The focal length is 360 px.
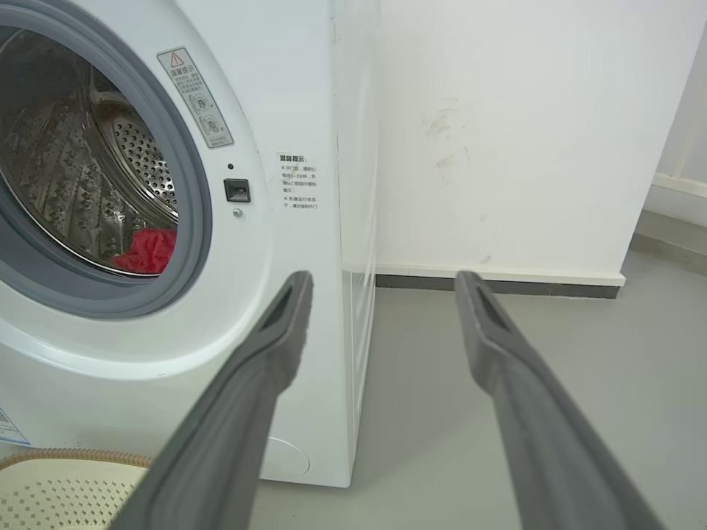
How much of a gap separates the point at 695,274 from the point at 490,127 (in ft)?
2.94

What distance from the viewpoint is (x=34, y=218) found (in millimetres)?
518

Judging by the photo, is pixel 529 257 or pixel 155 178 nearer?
pixel 155 178

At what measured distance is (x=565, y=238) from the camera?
3.050ft

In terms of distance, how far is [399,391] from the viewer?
2.460 feet

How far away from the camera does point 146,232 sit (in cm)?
65.7

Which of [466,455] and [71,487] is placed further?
[466,455]

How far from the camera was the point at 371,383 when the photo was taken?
0.77 meters

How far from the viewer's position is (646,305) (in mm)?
953

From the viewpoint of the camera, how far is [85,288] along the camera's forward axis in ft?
1.58

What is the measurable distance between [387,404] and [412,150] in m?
0.60

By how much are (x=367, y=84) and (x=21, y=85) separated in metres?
0.51

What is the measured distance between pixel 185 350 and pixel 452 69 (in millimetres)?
774

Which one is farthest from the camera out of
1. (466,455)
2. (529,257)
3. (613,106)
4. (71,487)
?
(529,257)

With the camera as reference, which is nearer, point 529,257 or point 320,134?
point 320,134

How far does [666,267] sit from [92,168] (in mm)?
1614

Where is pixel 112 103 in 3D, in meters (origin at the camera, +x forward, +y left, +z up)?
(0.720, 0.468, 0.315)

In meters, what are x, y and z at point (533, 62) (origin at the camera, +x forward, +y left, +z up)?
(0.762, -0.398, 0.448)

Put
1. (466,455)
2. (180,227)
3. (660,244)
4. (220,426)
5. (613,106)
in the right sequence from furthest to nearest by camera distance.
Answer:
(660,244), (613,106), (466,455), (180,227), (220,426)

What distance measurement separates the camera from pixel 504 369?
3.09 inches

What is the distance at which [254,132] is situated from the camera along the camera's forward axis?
30.5cm

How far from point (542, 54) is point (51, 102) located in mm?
960

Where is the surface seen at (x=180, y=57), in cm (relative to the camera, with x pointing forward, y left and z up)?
(30.2, 14.3, 17.1)
